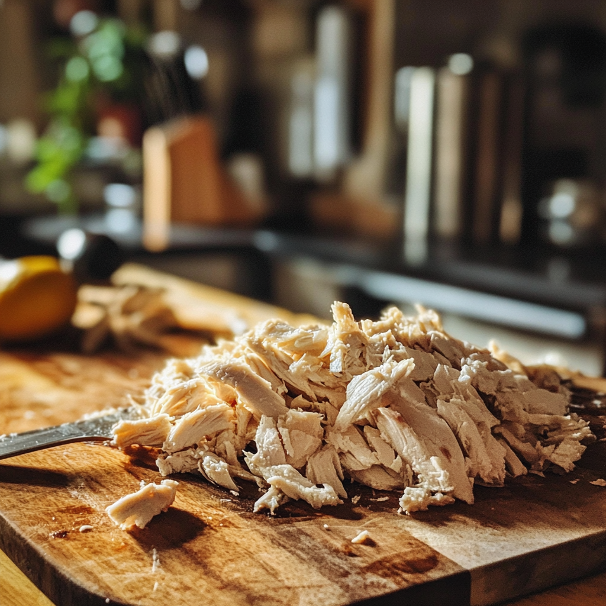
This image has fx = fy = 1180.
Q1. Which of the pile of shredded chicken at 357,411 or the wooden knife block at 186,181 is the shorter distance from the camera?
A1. The pile of shredded chicken.

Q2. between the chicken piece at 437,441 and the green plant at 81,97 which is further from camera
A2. The green plant.

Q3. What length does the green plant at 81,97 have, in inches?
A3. 14.3 in.

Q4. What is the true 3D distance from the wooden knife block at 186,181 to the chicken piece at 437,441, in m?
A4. 1.330 m.

